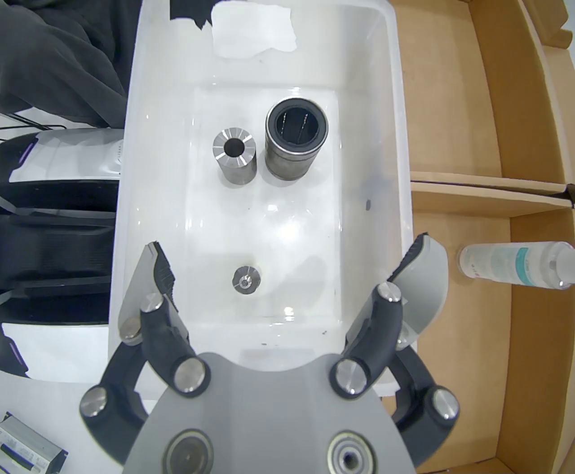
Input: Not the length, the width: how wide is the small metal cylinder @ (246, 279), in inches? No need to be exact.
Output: I'd put it at 1in.
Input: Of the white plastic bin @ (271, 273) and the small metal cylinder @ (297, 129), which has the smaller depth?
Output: The small metal cylinder.
